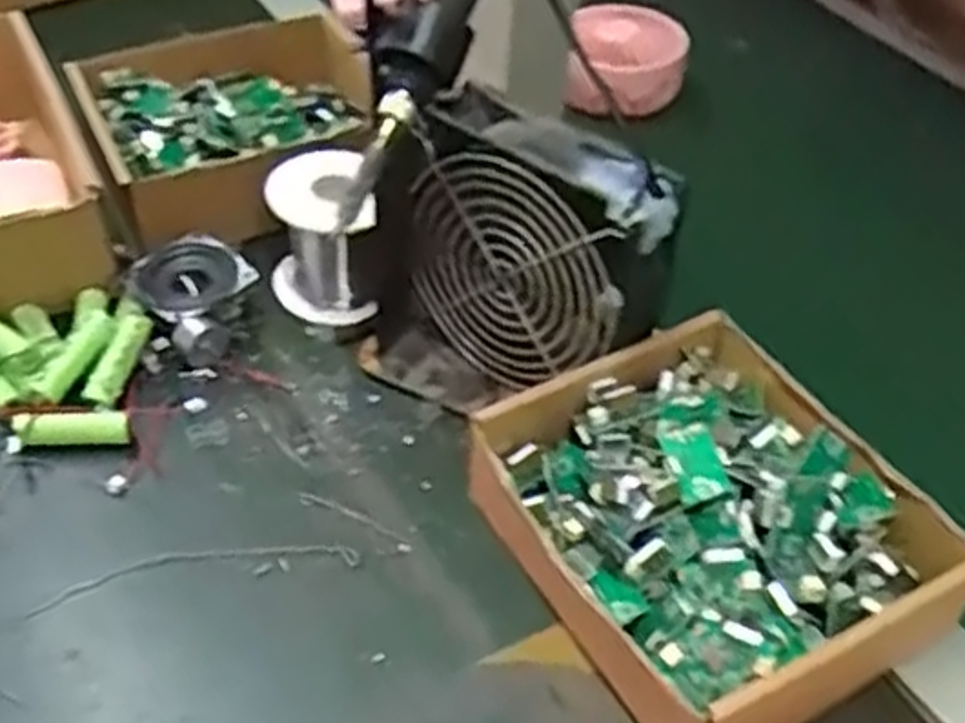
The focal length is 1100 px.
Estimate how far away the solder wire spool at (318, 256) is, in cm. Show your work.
Opposite edges: (315, 149), (332, 327)
True span ≈ 9.2 cm
Apparent span = √((332 − 315)² + (327 − 149)²) = 179 px
Distance = focal length × true span ÷ apparent span = 1100 × 9.2 ÷ 179 = 56.5 cm
